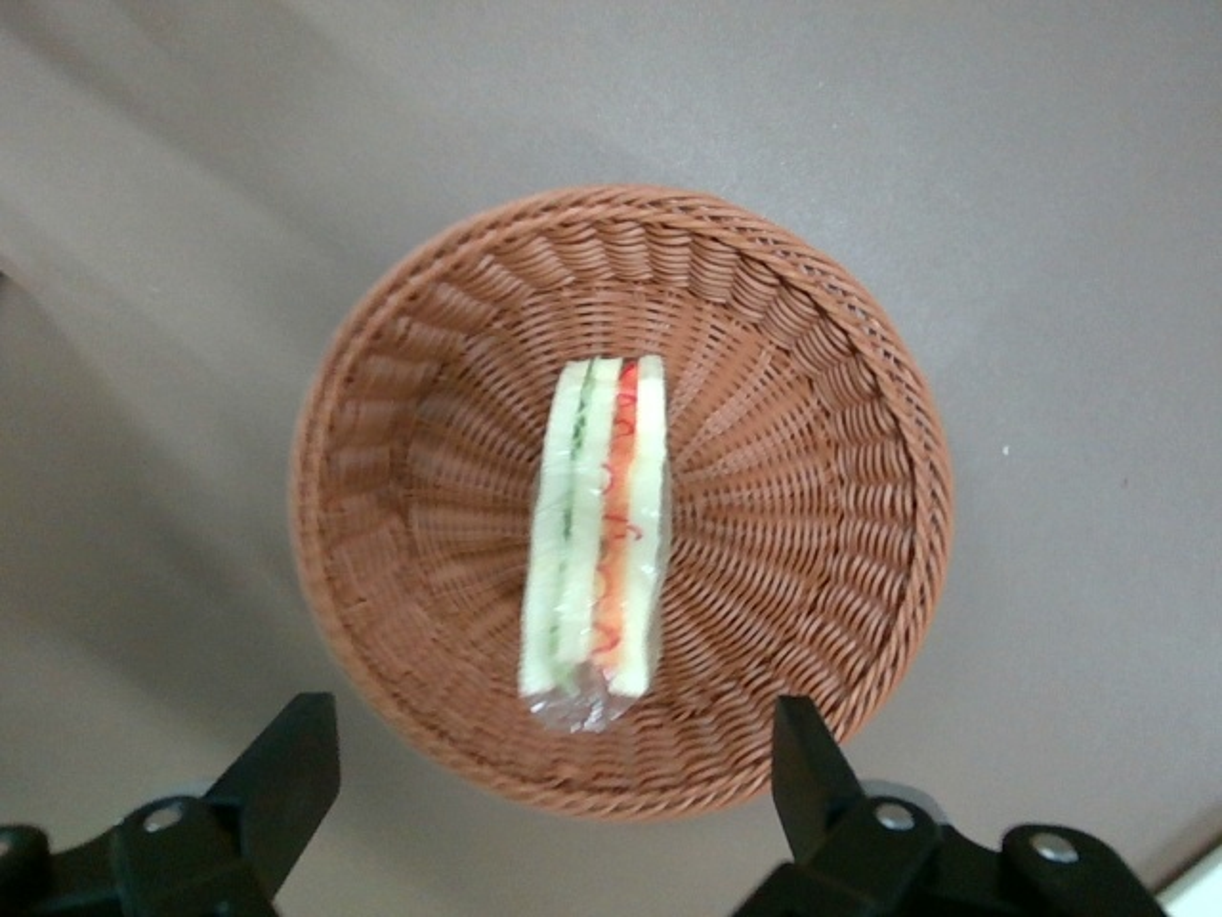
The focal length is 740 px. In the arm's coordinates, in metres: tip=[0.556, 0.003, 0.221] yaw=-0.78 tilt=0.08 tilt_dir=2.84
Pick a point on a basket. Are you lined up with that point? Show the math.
Basket: at (808, 447)
Going straight down, the gripper lands at: (604, 540)
Gap right in the image: about 0.092 m
Gap up in the image: about 0.022 m
Image right, in the arm's axes = (cos(yaw), sin(yaw)) = (cos(-0.78), sin(-0.78)) = (0.711, -0.703)
Image up, in the arm's axes = (-sin(yaw), cos(yaw)) = (0.703, 0.711)
Move = gap right * image right + gap up * image up = 0.092 * (0.711, -0.703) + 0.022 * (0.703, 0.711) = (0.081, -0.049) m
Goal = tip + move = (0.556, 0.003) + (0.081, -0.049) = (0.637, -0.046) m
Length of the move = sqrt(0.081^2 + (-0.049)^2) = 0.095 m
Lined up (within 0.02 m)? 0.095 >= 0.02, so no
